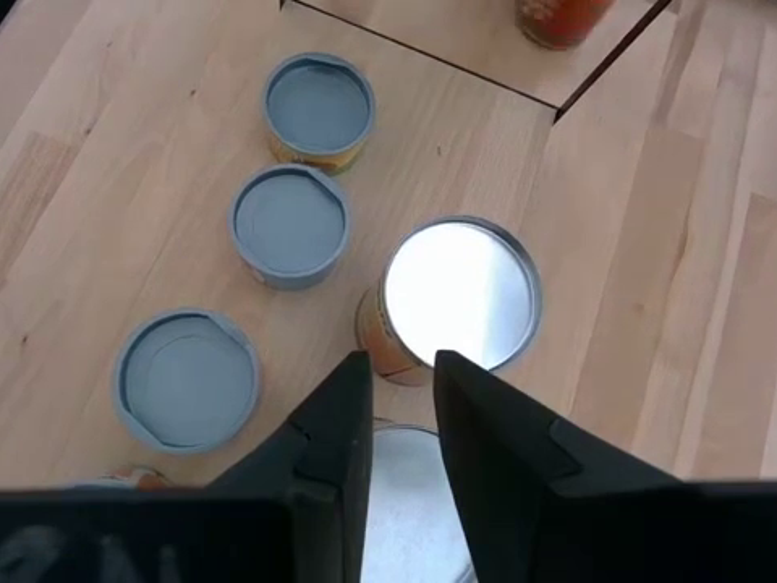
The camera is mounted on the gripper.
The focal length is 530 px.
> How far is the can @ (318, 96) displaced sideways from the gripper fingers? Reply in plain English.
Seen from the wrist camera, the can @ (318, 96) is offset from the fingertips by 3.8 centimeters to the left.
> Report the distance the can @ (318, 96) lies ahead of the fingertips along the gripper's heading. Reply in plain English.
Measured along the approach axis, the fingertips are short of the can @ (318, 96) by 22.7 centimeters.
